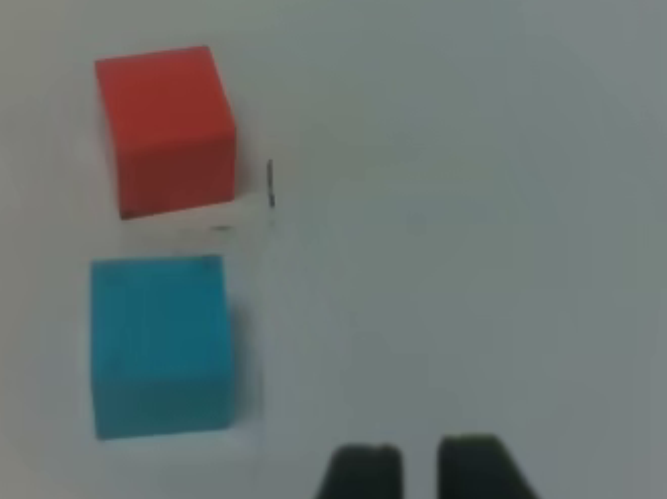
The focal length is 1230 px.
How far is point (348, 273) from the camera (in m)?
0.42
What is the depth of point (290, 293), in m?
0.42
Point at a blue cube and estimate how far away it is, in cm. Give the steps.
Pixel: (158, 318)
Edges: (152, 258), (168, 433)
Apparent span = √((168 - 152)² + (433 - 258)²) = 176 px
Real span ≈ 5.3 cm
Distance from the camera = focal length · real span / apparent span = 1230 · 5.3 / 176 = 37.0 cm
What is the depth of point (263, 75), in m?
0.48
